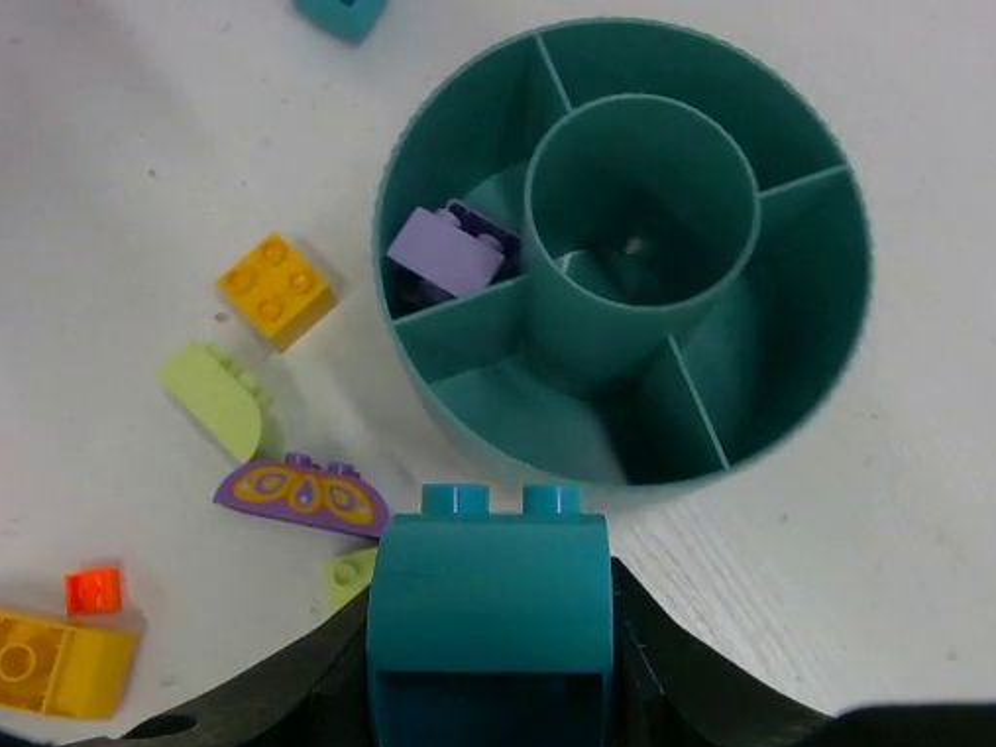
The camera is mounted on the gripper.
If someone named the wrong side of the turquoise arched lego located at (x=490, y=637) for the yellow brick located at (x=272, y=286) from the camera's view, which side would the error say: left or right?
right

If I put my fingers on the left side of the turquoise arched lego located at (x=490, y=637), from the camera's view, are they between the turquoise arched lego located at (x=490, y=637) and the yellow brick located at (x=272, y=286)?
yes

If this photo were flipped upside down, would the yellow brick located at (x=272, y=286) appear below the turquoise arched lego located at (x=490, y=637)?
yes

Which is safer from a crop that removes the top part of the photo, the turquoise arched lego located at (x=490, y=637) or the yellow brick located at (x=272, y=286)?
the turquoise arched lego

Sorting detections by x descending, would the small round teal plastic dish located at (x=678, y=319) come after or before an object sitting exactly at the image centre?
before

